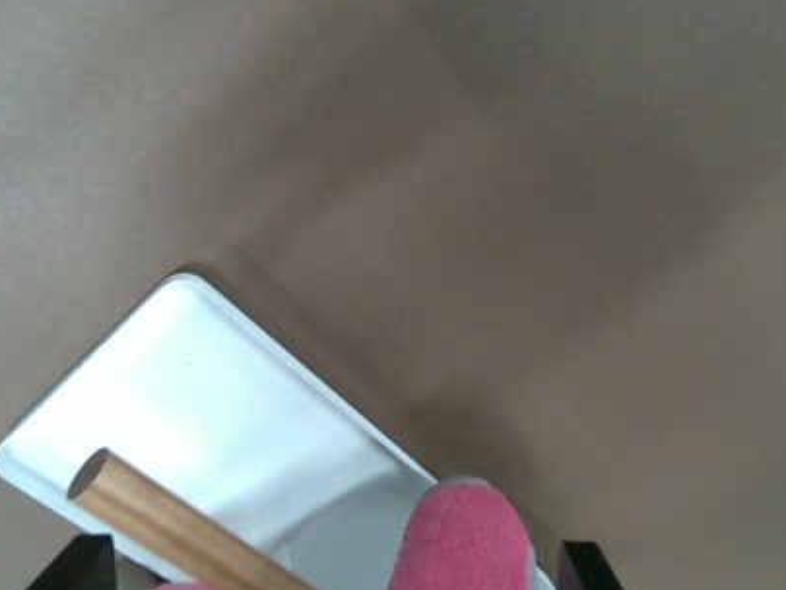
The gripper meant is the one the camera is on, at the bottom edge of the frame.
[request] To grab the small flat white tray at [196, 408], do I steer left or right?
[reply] left
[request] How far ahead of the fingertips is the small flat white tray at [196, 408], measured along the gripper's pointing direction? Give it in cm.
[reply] 12.8
